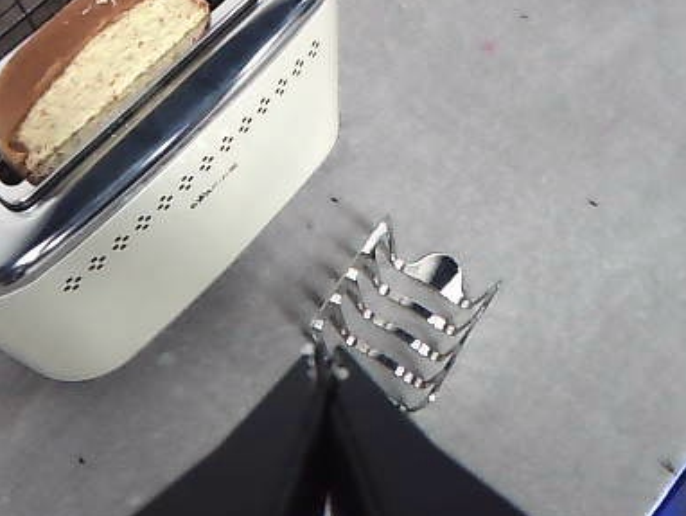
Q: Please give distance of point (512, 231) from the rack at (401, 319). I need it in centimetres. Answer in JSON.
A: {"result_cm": 9.3}
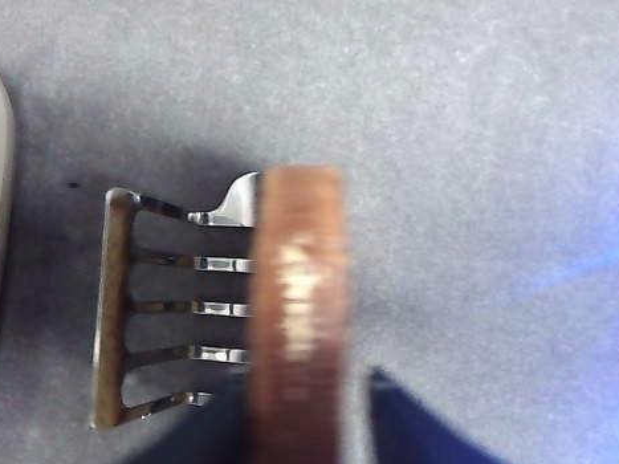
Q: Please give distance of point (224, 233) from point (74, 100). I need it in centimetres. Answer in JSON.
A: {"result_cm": 9.2}
